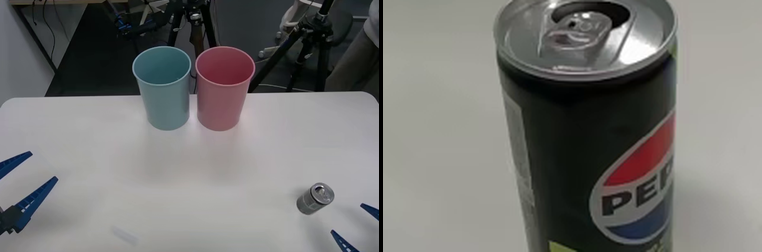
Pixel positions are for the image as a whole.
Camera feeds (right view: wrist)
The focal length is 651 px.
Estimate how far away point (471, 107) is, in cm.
31.2
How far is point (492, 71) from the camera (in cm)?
33.6
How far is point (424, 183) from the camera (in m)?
0.272
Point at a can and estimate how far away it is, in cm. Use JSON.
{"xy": [589, 145], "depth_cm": 17.3}
